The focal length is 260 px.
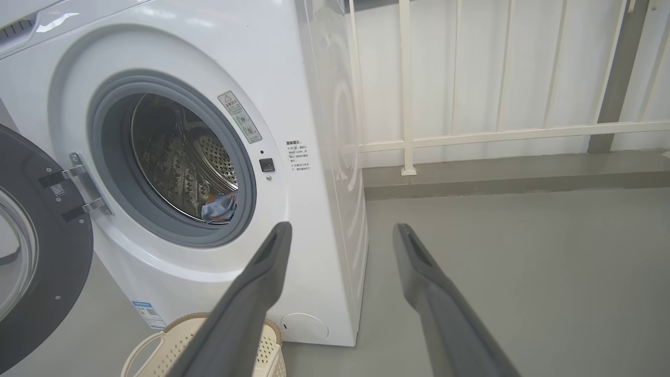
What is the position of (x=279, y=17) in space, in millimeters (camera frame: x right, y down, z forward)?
(-61, -200, 293)

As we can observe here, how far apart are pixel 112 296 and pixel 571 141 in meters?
1.858

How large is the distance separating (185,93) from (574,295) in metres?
0.900

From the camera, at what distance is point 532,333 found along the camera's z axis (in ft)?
1.668

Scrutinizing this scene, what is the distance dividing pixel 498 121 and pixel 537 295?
716 mm

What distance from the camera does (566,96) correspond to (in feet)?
3.130

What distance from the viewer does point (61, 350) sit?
643mm

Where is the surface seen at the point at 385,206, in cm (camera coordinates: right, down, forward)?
(22.6, 7.5, 106.8)

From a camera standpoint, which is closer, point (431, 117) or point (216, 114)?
point (216, 114)

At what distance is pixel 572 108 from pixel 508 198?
444mm

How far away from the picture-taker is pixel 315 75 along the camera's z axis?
1.122ft

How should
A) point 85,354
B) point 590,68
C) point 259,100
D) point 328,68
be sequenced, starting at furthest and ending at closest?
point 590,68 > point 85,354 > point 328,68 > point 259,100

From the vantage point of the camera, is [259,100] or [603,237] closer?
[259,100]

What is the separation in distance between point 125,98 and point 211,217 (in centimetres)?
27.6

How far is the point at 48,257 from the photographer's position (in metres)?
0.418

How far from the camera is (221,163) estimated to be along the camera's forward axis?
0.751 meters

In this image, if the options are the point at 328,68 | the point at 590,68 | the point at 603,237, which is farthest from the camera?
the point at 590,68

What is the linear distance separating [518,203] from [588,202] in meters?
0.236

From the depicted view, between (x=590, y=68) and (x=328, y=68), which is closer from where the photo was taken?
(x=328, y=68)

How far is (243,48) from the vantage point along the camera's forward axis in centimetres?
31.5

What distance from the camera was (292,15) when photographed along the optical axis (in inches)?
11.45

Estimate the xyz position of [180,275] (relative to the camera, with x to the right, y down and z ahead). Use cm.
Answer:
(-31.9, 18.4, 53.4)

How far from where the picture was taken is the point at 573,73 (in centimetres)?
91.5
